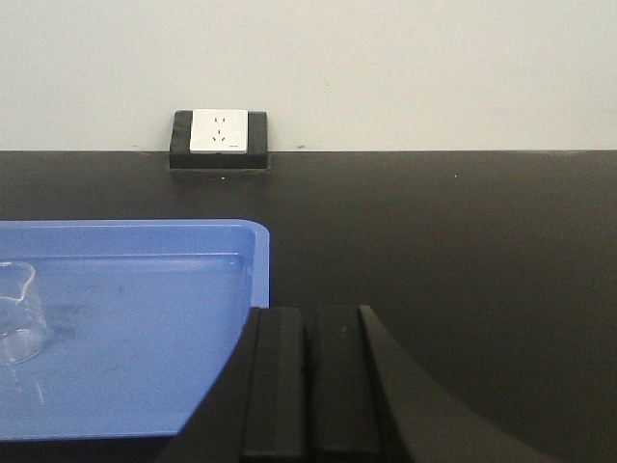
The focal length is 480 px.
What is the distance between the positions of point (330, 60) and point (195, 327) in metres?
0.497

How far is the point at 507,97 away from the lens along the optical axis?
0.783 metres

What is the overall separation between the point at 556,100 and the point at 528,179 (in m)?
0.176

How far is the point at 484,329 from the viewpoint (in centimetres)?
41.5

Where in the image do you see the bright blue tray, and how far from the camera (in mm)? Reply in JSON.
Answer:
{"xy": [146, 385], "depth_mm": 355}

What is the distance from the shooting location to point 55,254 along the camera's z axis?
482mm

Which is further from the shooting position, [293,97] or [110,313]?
[293,97]

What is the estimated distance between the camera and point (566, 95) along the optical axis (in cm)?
78.6

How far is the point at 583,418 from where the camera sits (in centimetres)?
33.6

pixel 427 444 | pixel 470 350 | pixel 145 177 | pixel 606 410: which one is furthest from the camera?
pixel 145 177

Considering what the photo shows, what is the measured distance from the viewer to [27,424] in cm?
29.4

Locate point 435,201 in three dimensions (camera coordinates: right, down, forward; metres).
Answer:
(0.172, -0.019, 0.638)

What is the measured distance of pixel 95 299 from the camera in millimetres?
441

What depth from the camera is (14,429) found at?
0.953ft

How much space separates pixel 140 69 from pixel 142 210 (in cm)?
27.4

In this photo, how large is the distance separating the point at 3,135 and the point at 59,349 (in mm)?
537

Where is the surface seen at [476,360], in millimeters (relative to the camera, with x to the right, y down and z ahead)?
(136, 117, 383)

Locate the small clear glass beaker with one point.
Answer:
(16, 313)

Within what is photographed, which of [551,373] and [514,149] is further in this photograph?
[514,149]
